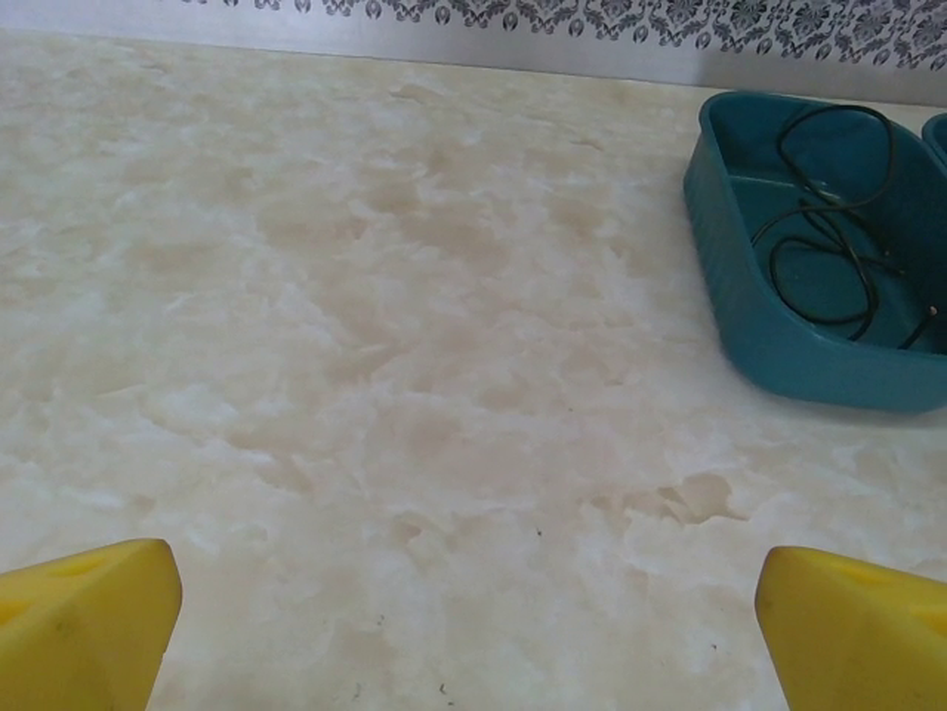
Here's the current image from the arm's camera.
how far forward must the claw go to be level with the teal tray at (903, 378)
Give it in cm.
19.2 centimeters
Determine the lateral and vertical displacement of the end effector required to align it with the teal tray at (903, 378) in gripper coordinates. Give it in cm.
right by 22.2 centimeters / down by 6.5 centimeters
